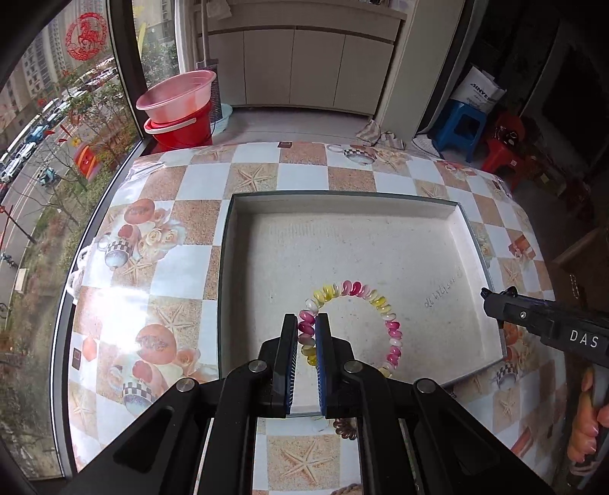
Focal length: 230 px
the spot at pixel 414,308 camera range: 22.6 centimetres
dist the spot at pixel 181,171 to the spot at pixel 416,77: 139.6 centimetres
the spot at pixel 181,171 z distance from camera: 28.4 centimetres
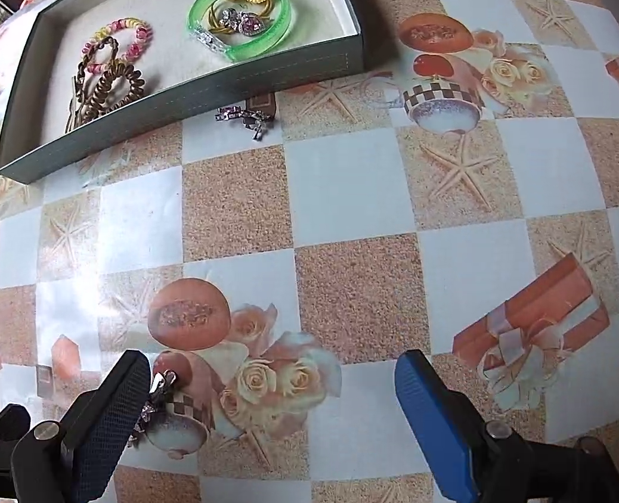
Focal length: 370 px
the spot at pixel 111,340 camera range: 20.3 centimetres
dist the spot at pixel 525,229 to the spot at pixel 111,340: 25.6 centimetres
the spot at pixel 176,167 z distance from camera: 21.9 centimetres
